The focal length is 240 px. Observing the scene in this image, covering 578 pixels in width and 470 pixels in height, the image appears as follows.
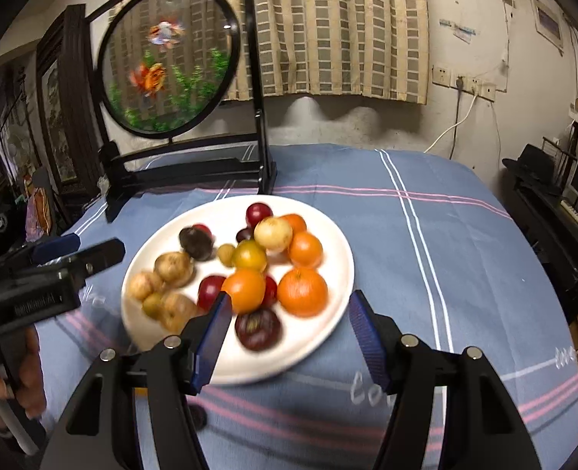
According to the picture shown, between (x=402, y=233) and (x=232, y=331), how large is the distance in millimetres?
229

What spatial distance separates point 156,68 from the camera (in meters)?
0.271

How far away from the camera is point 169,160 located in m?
0.551

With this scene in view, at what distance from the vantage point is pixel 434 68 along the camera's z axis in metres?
0.632

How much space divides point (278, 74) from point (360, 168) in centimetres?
57.5

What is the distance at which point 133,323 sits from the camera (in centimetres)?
18.1

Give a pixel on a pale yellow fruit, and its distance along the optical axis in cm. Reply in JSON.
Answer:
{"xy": [274, 234], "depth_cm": 22.9}

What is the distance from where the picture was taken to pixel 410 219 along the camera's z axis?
0.956ft

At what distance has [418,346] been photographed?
68mm

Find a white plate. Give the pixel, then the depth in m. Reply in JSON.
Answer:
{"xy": [335, 230], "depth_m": 0.261}

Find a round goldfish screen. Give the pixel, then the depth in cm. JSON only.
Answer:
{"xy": [168, 62], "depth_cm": 26.6}

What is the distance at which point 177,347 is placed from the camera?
7.0 centimetres

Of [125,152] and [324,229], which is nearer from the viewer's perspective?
[324,229]

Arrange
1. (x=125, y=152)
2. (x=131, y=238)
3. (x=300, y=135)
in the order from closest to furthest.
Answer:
(x=131, y=238) < (x=300, y=135) < (x=125, y=152)

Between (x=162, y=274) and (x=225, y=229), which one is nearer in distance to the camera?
(x=162, y=274)

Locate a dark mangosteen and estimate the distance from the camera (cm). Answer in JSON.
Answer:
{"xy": [197, 243], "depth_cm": 25.4}

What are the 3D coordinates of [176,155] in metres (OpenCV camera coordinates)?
(-0.311, -0.219, 0.571)

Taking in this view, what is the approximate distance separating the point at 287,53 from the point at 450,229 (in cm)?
83.8

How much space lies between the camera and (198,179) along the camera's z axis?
15.85 inches

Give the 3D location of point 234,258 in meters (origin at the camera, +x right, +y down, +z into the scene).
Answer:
(-0.056, 0.024, 0.240)

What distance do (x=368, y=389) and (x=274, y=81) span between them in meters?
0.900

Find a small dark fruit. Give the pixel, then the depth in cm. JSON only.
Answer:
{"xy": [198, 416], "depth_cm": 14.1}
